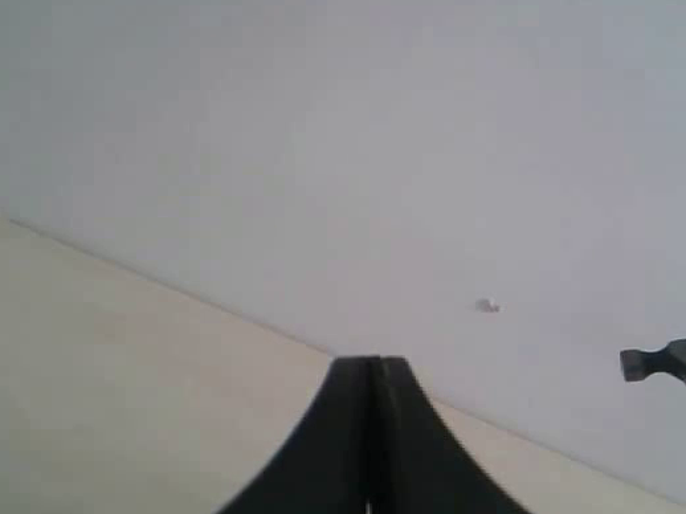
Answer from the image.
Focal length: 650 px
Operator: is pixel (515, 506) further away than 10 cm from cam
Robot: No.
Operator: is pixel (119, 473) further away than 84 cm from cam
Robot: No.
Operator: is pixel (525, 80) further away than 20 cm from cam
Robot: Yes.
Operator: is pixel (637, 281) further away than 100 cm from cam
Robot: No.
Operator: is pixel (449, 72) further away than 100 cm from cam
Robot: No.
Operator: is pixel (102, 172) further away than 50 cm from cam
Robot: Yes.
